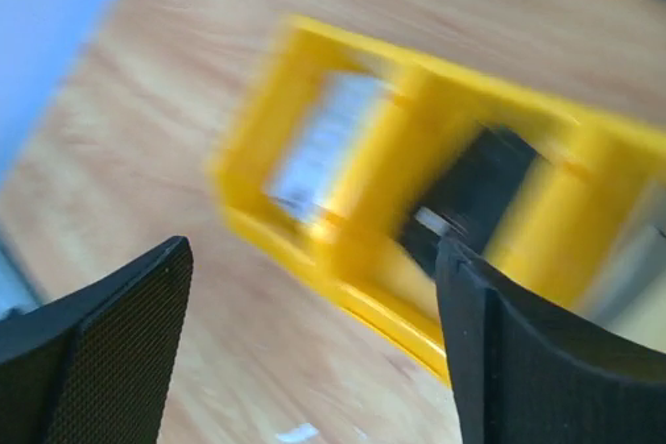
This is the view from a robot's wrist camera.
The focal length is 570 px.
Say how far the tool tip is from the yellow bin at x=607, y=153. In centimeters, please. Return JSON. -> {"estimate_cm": 21.5}
